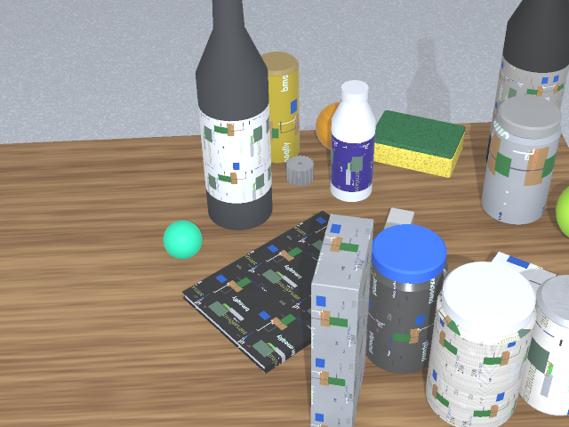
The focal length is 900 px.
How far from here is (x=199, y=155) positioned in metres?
1.144

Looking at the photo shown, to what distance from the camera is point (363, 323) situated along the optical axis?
777 mm

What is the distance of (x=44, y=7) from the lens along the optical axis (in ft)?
11.125

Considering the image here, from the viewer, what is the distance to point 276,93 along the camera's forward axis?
1.056m

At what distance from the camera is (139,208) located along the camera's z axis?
1.063m

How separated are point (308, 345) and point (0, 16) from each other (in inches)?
110.69

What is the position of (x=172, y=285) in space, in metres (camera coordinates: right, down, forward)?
(-0.120, 0.077, 0.963)

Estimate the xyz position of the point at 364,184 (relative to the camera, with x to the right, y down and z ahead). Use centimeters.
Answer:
(9.4, -3.4, 105.5)

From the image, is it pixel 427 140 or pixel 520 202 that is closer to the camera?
pixel 520 202

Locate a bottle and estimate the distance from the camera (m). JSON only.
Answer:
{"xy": [352, 144], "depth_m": 1.013}

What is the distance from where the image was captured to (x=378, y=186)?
3.570 ft

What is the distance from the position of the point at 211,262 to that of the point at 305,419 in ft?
0.770

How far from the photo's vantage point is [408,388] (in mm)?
851

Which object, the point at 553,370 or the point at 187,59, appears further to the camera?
the point at 187,59

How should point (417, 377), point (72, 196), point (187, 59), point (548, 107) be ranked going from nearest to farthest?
point (417, 377) → point (548, 107) → point (72, 196) → point (187, 59)

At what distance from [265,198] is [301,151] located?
0.480 feet

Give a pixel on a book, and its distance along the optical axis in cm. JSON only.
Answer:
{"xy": [266, 295], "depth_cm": 93.5}

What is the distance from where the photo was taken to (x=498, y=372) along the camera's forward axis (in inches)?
29.71

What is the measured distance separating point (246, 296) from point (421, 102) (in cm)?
201.6
